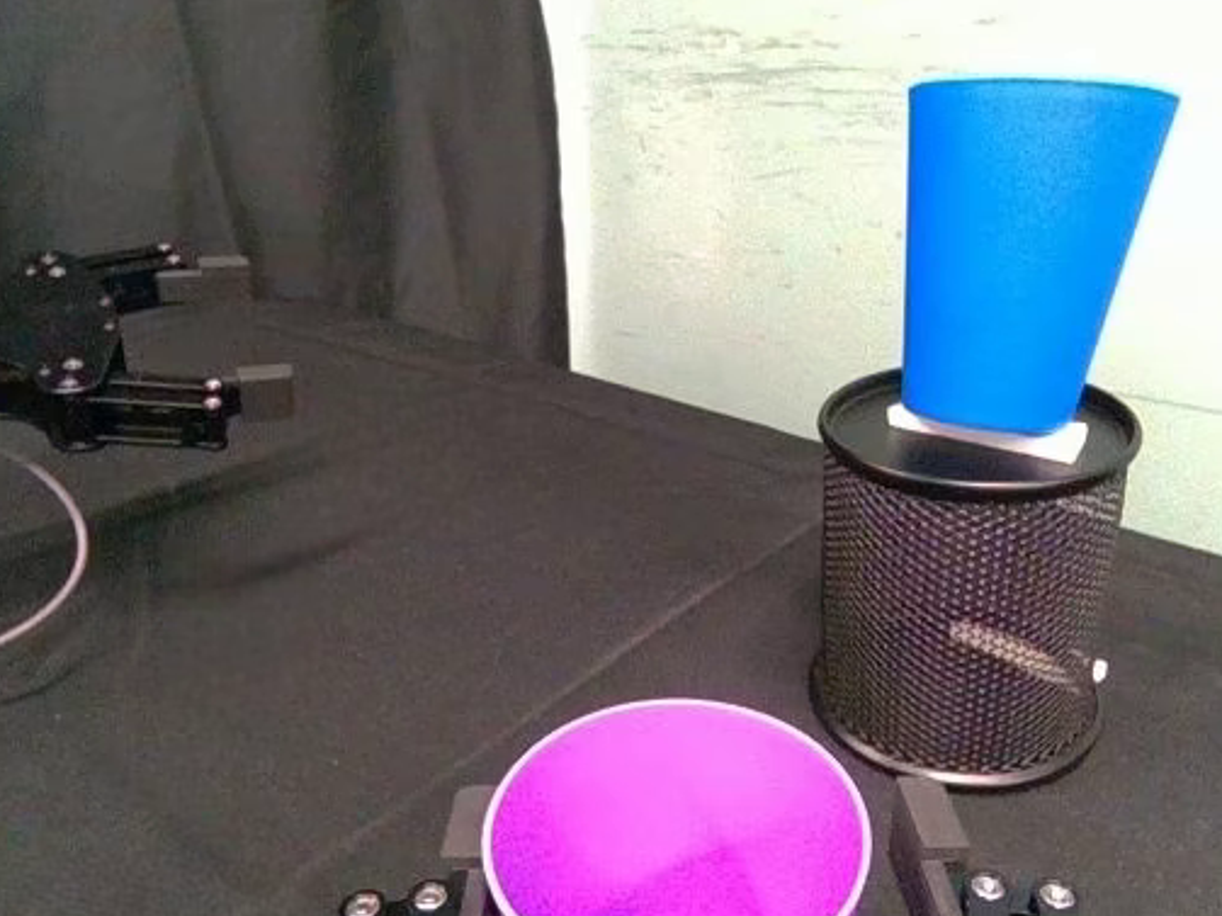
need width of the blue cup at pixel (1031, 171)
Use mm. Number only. 50
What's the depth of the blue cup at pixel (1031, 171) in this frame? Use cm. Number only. 21.6
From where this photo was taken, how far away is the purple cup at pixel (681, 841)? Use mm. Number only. 169
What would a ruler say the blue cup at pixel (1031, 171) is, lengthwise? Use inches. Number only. 3.3
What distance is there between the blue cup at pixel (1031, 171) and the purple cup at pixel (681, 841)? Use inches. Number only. 6.5
